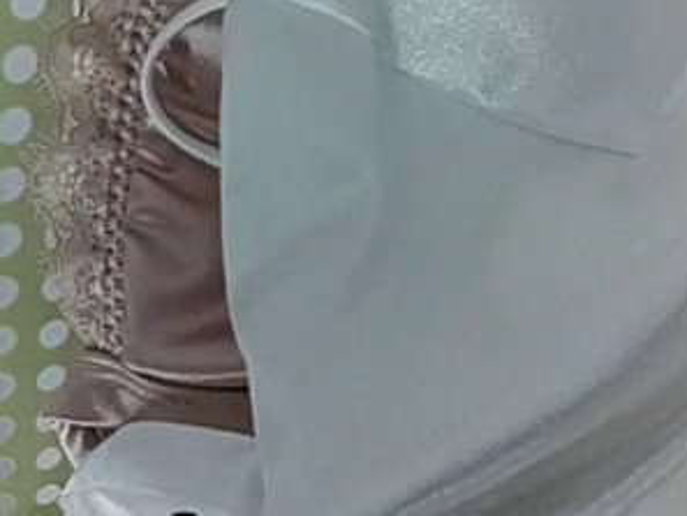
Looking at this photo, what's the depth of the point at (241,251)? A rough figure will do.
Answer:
13 cm.
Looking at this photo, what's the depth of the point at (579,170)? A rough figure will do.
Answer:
10 cm.
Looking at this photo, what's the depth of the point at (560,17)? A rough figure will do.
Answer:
11 cm.
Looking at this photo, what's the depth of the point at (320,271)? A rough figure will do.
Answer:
12 cm.
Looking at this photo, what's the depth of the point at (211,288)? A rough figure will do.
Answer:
15 cm.
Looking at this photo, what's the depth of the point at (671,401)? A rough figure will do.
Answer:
7 cm.
